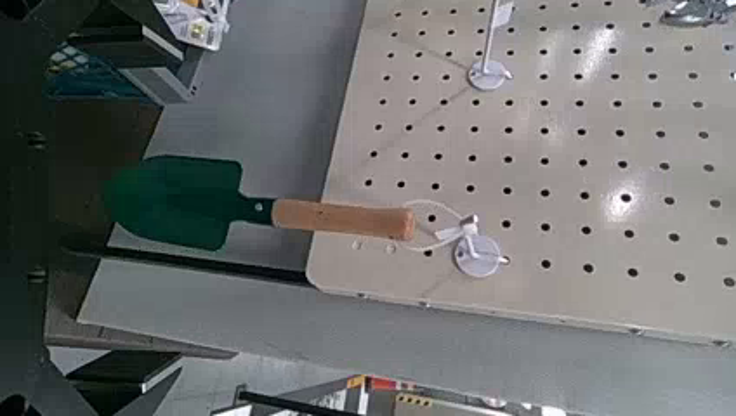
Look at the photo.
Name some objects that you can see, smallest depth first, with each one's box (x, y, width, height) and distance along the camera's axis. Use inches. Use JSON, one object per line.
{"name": "white pegboard hook", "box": [404, 199, 105, 78], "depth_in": 11.1}
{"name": "beige metal pegboard", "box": [307, 0, 429, 341], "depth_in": 11.6}
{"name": "blue plastic basket", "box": [47, 43, 104, 59], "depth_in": 12.2}

